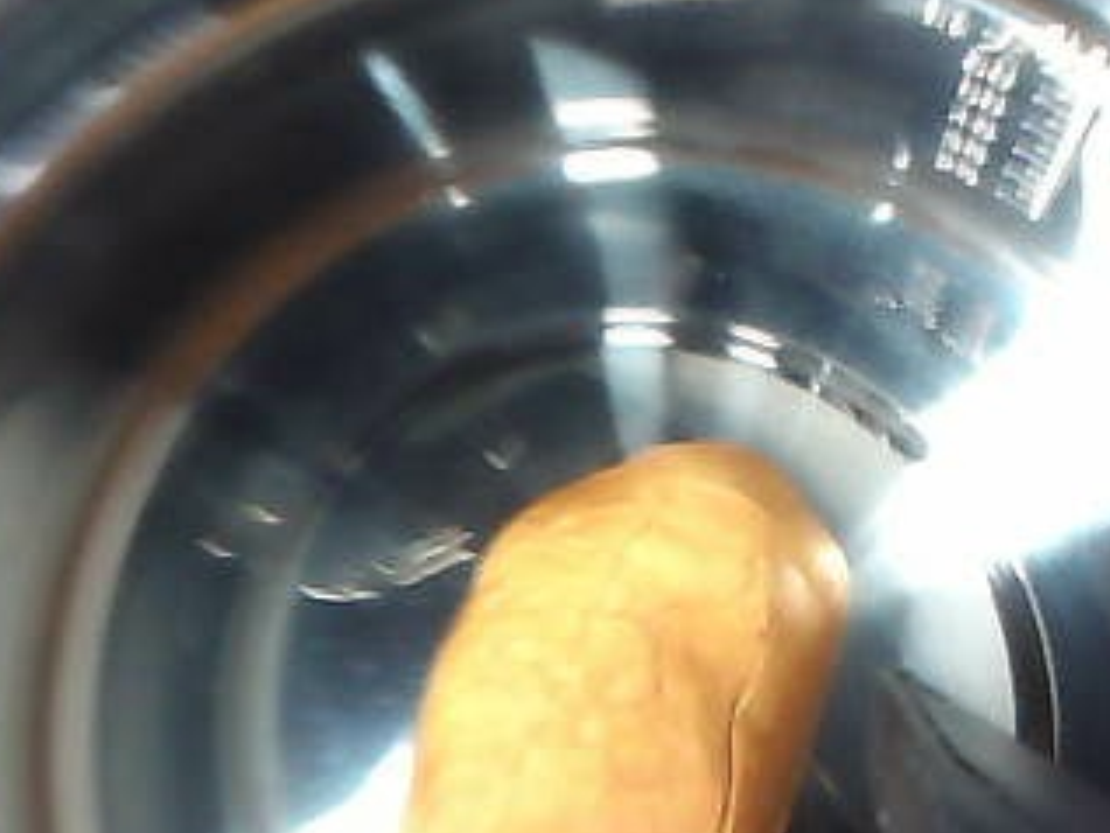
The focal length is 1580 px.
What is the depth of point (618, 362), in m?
0.280
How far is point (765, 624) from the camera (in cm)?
20.3
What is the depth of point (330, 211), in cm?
26.2
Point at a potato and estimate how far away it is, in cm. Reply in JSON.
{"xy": [628, 680], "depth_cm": 19.8}
